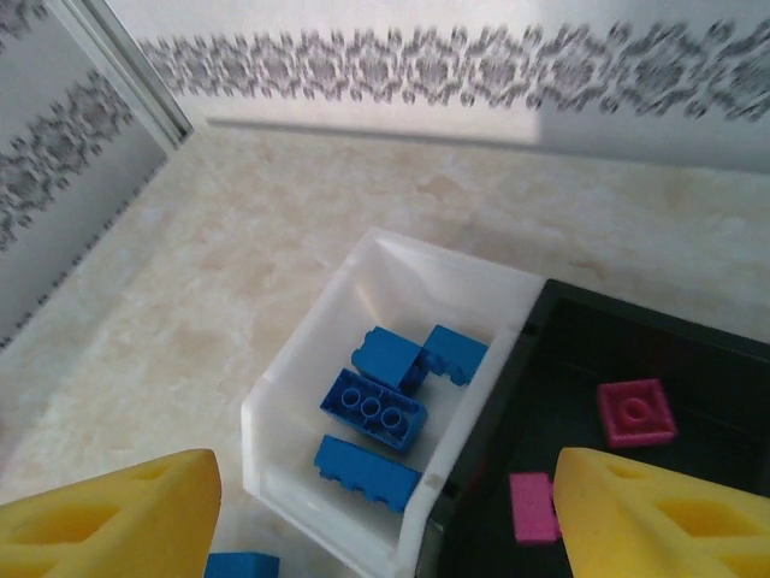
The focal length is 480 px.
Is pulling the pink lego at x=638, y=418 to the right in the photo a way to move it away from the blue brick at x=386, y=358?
Yes
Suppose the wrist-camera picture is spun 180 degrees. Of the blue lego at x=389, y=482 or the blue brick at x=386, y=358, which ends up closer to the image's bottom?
The blue brick
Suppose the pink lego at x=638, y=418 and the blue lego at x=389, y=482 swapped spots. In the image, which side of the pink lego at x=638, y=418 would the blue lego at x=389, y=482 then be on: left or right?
Right
